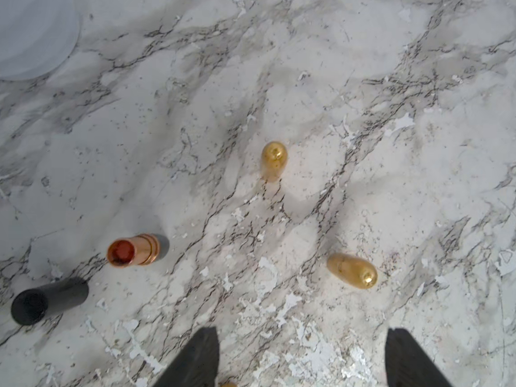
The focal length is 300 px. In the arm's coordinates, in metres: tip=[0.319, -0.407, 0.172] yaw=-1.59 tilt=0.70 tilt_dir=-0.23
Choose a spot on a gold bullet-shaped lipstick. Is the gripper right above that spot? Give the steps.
Gold bullet-shaped lipstick: pixel (275, 156)
Where the gripper would land: (267, 279)
Error right in the picture ≈ 0.000 m
Error up in the picture ≈ 0.077 m
Picture right, in the arm's axes = (cos(yaw), sin(yaw)) = (cos(-1.59), sin(-1.59)) = (-0.019, -1.000)
Picture up, in the arm's axes = (-sin(yaw), cos(yaw)) = (1.000, -0.019)
Move = error right × picture right + error up × picture up = 0.000 × (-0.019, -1.000) + 0.077 × (1.000, -0.019) = (0.077, -0.001) m
Target = tip + move = (0.319, -0.407) + (0.077, -0.001) = (0.396, -0.408) m
Length of the move = √(0.077² + (-0.001)²) = 0.077 m
Lined up (within 0.02 m)? 0.077 ≥ 0.02, so no
